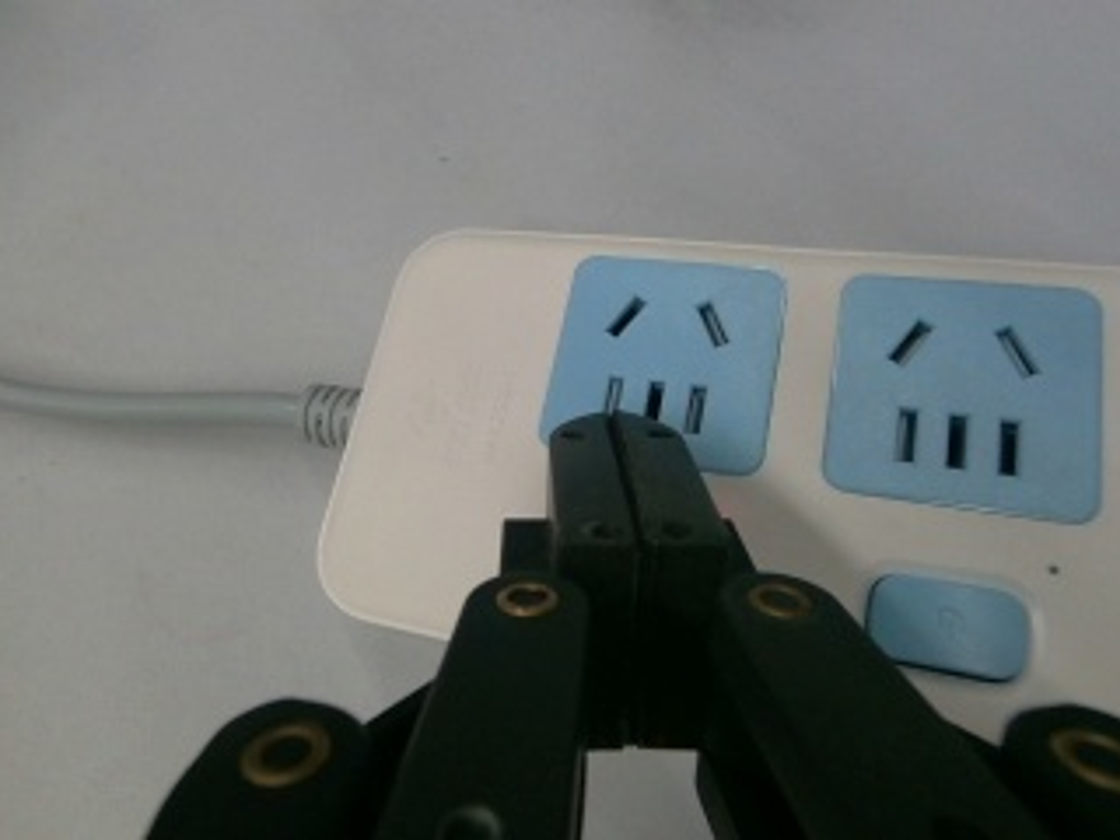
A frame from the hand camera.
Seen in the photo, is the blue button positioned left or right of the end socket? right
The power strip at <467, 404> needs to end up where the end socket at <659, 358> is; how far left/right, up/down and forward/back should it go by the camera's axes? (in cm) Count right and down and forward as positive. (3, -1, -1)
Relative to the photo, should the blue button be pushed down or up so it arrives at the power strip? up
